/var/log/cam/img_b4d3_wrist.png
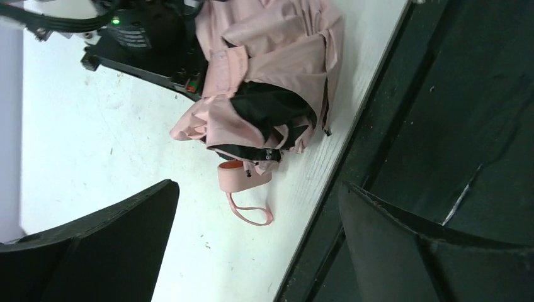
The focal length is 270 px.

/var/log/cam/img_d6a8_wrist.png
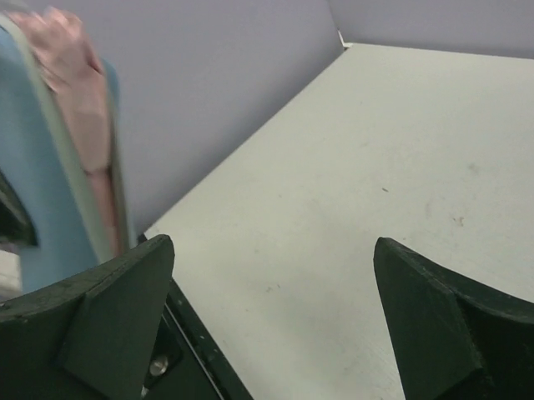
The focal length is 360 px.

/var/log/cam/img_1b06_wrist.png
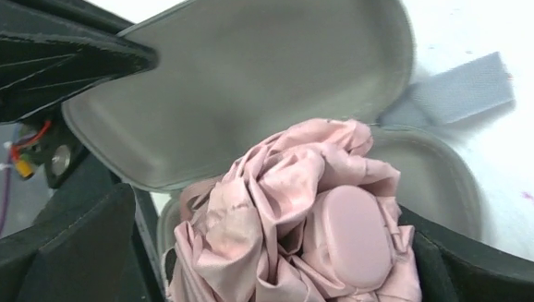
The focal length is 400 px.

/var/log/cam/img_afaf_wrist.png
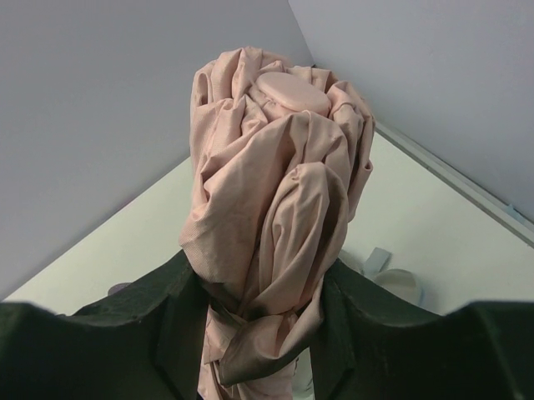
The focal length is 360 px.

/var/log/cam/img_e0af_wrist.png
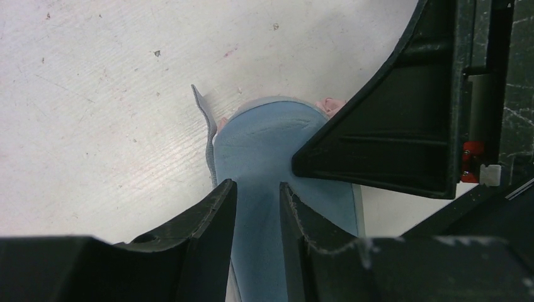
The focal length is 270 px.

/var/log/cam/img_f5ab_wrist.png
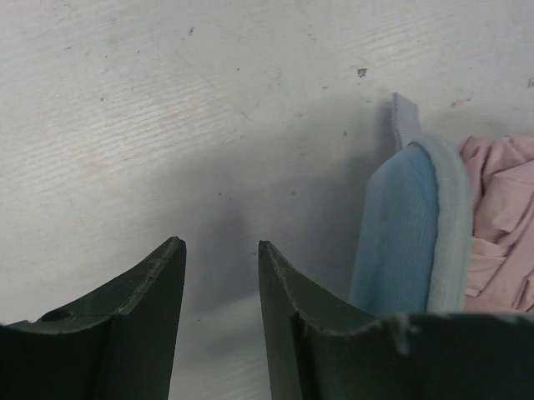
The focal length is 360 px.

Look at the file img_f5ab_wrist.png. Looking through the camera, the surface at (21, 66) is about 15 centimetres away.
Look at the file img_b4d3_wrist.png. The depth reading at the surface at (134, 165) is 42 centimetres.
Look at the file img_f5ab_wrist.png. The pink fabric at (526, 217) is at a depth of 15 centimetres.
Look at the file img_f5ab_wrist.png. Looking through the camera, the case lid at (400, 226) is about 12 centimetres away.
